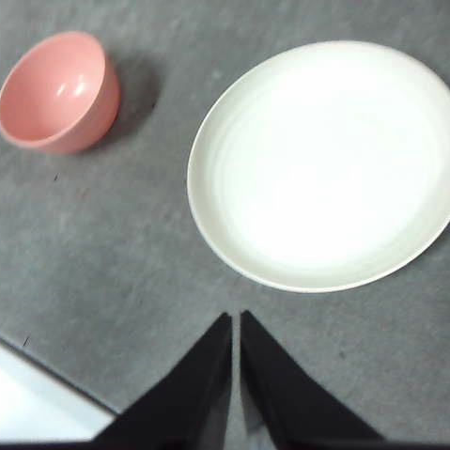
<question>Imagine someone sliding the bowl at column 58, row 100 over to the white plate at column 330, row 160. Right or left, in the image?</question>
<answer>Right.</answer>
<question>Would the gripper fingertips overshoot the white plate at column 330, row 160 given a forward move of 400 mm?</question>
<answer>Yes.</answer>
